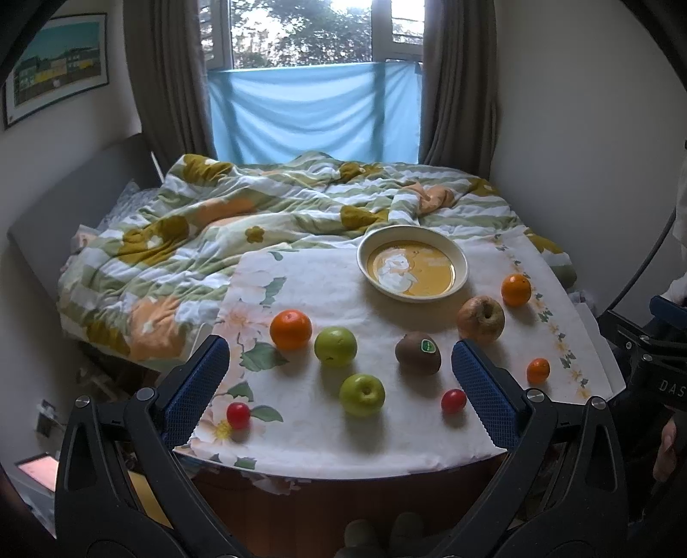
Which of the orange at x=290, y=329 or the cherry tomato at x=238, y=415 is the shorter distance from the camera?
The cherry tomato.
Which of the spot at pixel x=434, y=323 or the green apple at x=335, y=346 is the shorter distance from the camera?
The green apple at x=335, y=346.
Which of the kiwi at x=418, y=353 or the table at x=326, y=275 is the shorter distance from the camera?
The kiwi.
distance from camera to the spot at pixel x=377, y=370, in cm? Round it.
About 33 cm.
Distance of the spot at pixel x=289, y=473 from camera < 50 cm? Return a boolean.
True
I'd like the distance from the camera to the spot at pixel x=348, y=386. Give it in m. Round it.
About 0.27 m.
